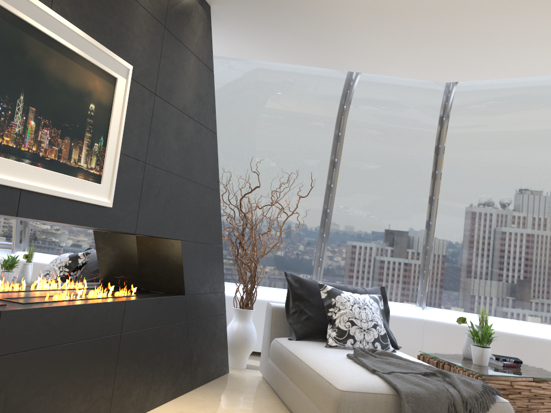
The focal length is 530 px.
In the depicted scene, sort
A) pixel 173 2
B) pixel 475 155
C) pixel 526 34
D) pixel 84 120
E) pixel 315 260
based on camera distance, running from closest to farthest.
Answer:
pixel 84 120 → pixel 173 2 → pixel 526 34 → pixel 475 155 → pixel 315 260

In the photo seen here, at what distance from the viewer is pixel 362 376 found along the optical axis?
330 cm

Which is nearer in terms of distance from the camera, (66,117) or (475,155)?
(66,117)

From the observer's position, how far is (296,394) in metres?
3.74

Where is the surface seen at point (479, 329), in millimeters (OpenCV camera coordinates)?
(1728, 1048, 4535)

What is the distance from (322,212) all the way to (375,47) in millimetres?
2388

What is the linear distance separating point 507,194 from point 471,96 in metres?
1.14

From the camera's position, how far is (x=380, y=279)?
6446 millimetres

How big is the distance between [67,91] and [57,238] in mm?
975

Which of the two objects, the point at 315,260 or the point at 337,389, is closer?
the point at 337,389

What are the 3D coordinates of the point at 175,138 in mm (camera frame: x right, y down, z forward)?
(-678, -458, 3548)

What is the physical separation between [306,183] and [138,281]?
9.06 ft

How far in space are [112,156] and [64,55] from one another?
61cm

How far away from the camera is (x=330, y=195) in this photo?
6.15 metres

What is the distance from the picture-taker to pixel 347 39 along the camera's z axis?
13.8 ft

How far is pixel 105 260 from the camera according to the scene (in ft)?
11.6

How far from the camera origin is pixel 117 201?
9.75 feet

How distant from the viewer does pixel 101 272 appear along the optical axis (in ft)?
11.5

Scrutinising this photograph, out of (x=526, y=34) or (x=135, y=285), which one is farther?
(x=526, y=34)

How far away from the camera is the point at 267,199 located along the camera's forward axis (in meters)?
6.23

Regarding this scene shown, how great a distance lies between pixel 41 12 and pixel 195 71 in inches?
61.0

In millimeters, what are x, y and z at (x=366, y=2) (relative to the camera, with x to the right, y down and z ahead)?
(616, -1387, 3588)

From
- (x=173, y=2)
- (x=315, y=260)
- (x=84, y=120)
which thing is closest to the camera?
(x=84, y=120)
